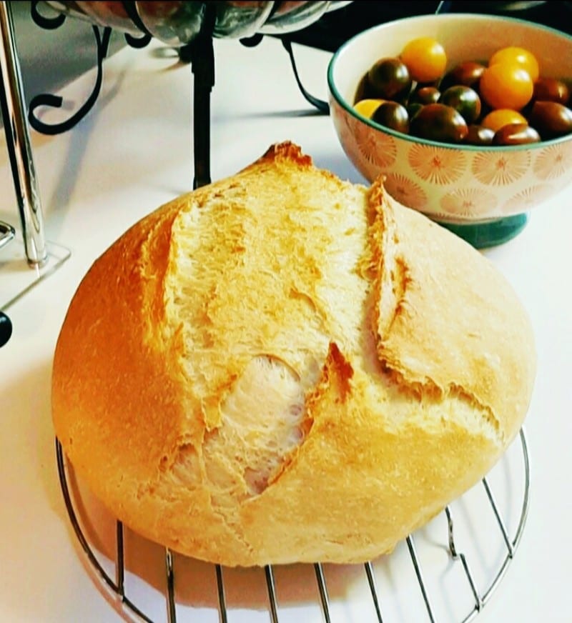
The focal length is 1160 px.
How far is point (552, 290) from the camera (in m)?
0.736
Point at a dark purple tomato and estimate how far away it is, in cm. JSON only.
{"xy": [439, 123], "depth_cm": 71.5}
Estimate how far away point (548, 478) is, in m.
0.626
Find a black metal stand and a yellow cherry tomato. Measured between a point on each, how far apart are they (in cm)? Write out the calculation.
Black metal stand: at (201, 96), depth ≈ 76.3 cm
Yellow cherry tomato: at (505, 86), depth ≈ 75.4 cm
Offset in the image plane ≈ 19.9 cm
Depth offset = 76.3 - 75.4 = 0.9 cm
Distance = √(offset in the image plane² + depth offset²) = √(19.9² + 0.9²) = 19.9 cm
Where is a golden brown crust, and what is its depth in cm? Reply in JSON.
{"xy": [288, 368], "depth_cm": 55.7}
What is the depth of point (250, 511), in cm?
53.7
